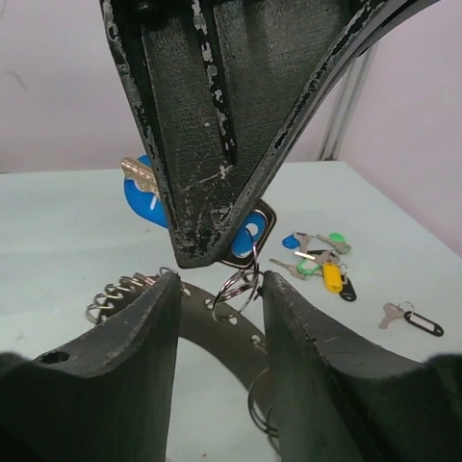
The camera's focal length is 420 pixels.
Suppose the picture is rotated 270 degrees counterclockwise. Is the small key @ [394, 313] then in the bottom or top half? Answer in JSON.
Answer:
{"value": "bottom"}
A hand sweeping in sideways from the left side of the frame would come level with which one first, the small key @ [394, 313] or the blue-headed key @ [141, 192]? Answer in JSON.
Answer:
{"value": "the blue-headed key"}
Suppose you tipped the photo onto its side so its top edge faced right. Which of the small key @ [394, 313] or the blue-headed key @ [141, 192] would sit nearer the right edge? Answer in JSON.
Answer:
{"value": "the blue-headed key"}
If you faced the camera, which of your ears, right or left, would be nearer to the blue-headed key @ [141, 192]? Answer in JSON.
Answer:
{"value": "right"}
